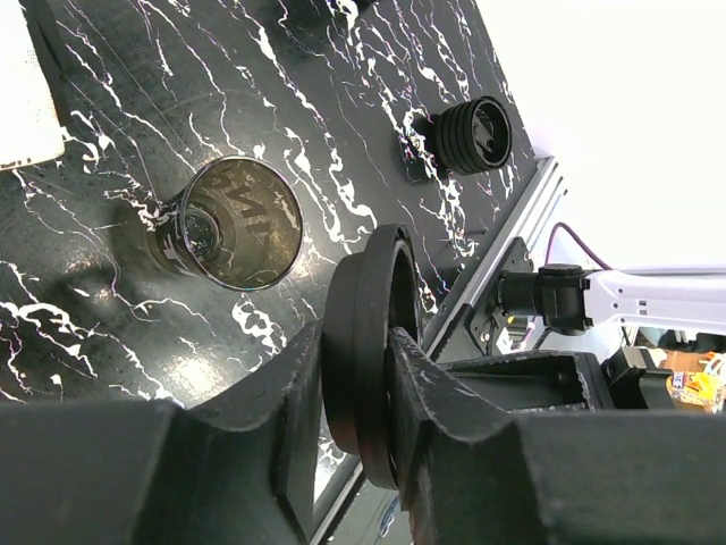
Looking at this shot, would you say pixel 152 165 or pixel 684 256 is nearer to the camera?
pixel 152 165

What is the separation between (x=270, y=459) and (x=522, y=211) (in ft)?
2.403

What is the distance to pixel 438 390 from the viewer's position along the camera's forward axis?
88mm

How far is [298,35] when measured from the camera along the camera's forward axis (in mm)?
429

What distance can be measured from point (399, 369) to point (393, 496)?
0.464 meters

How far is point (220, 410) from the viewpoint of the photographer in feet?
0.241

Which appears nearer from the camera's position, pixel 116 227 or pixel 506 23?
pixel 116 227

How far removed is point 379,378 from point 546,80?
747 mm

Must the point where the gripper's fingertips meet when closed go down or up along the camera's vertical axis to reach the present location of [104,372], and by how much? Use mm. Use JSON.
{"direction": "down", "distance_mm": 49}

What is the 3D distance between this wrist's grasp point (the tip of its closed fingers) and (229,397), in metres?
0.071

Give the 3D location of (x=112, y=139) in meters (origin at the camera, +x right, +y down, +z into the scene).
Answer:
(-0.182, -0.100, 0.317)

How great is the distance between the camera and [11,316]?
0.910ft

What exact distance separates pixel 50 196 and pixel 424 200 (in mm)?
391

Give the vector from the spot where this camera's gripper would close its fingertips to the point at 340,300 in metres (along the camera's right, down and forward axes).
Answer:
(-0.005, -0.012, -0.017)

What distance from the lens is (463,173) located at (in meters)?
0.581

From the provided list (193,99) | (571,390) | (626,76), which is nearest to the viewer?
(571,390)

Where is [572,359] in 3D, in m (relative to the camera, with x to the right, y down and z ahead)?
(0.081, 0.032, 0.171)

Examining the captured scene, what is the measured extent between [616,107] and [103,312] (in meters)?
0.755

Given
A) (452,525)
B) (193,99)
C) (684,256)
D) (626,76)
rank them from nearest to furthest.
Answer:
(452,525), (193,99), (626,76), (684,256)

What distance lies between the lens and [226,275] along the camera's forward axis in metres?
0.376

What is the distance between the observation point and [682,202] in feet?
2.457

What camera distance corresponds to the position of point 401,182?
1.728 ft

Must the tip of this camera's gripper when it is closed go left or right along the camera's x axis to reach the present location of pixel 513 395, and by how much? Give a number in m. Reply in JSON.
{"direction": "right", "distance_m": 0.059}

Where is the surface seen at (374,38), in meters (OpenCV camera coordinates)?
(0.012, -0.271, 0.499)

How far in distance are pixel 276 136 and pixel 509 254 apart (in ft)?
1.364

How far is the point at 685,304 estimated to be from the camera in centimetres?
45.5

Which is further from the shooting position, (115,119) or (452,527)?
(115,119)
